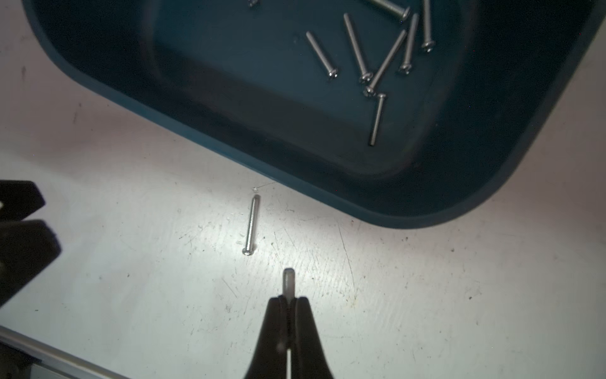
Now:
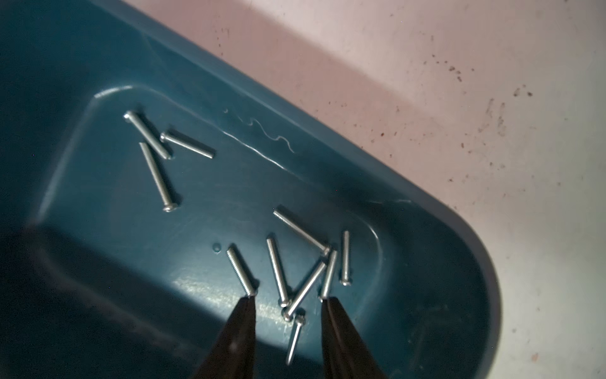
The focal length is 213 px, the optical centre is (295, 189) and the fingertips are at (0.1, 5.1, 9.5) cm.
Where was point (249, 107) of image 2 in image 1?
out of view
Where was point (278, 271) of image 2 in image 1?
[356, 45]
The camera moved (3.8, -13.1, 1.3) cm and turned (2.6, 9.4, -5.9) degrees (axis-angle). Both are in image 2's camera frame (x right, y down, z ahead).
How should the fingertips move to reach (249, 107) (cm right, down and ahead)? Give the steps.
In image 1: out of view, so can't triangulate
Estimated depth ≈ 8.8 cm
Right of the camera ≈ -1.9 cm
Down from the camera ≈ -3.2 cm
Offset = (right, down, depth) - fingertips = (-1.9, -3.2, 8.8) - (0.1, 5.1, 9.5) = (-2.0, -8.3, -0.7) cm
Between the fingers? no
